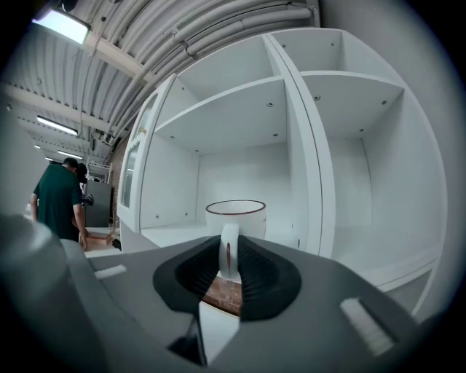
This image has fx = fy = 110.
- What's the distance from my viewpoint to the cup near (237, 216)? Reply in plain English.
- Seen from the camera, the cup near (237, 216) lies at a depth of 113 millimeters.
- Say the depth of the spot at (323, 190). Reply in plain English.
- The range from the camera to the spot at (323, 190) is 114 millimeters.
- At what distance from the camera does the spot at (258, 224) appear? Reply in plain English.
- The spot at (258, 224) sits 117 millimeters from the camera.
- How far does the camera sit from the spot at (280, 153)? Reply in plain English.
- From the viewpoint of this photo, the spot at (280, 153) is 370 millimeters away.
- From where this photo was taken, how far away is the spot at (226, 232)? Reply in plain English.
- The distance between the camera and the spot at (226, 232) comes out to 104 millimeters.
